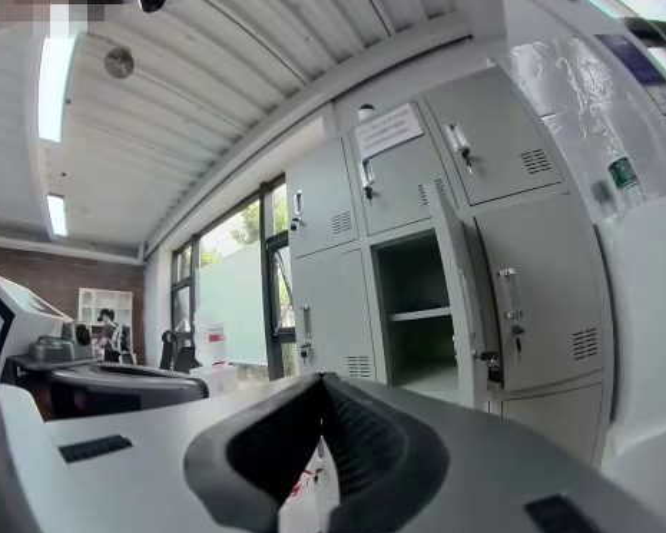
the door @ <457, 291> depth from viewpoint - 28.4 cm.
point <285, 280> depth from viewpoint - 191.3 cm.
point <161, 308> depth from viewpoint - 292.5 cm.
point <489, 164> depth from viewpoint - 46.7 cm.
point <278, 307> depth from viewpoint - 191.7 cm.
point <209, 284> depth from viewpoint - 254.1 cm.
